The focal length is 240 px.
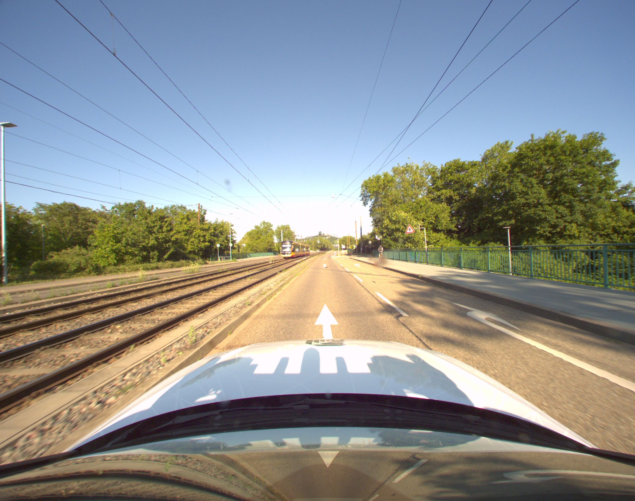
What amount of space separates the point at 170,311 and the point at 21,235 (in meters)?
49.9

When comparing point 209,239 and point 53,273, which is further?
point 209,239

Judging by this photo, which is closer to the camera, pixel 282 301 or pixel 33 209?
pixel 282 301

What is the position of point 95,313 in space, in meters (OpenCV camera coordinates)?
(-6.13, 1.74, 6.45)

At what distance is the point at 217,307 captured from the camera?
6.09 m

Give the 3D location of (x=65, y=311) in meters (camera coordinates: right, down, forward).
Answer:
(-7.51, 1.81, 6.95)

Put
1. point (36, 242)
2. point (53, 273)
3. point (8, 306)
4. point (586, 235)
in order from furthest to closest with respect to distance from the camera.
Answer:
point (36, 242) > point (586, 235) > point (53, 273) > point (8, 306)

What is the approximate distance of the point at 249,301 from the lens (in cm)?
659

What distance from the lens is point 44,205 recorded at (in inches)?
1804

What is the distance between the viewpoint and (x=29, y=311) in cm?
634

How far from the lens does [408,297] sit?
24.6ft

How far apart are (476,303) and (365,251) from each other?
243 ft

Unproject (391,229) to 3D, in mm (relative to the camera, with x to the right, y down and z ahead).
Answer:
(9549, -2718, 32777)

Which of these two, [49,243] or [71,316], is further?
[49,243]

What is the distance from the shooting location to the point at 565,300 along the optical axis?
5828 mm

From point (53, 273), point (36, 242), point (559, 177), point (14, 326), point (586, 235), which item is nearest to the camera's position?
point (14, 326)

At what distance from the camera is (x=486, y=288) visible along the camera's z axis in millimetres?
7790

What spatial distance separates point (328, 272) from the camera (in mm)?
16505

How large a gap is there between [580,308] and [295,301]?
671cm

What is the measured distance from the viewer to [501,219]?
32606 millimetres

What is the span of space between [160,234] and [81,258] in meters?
6.99

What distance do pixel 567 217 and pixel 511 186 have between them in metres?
6.25

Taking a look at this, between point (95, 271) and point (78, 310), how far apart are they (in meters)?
14.2
